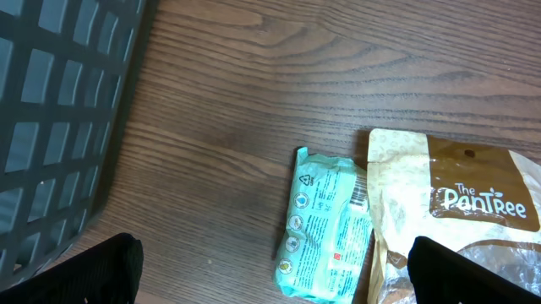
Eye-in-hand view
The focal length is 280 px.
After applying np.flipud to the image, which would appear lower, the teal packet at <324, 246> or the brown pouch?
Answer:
The brown pouch
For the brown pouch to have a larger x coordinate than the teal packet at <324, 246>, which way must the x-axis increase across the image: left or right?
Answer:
Right
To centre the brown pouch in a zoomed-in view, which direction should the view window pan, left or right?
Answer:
Right
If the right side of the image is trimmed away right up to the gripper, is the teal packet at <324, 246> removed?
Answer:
Yes
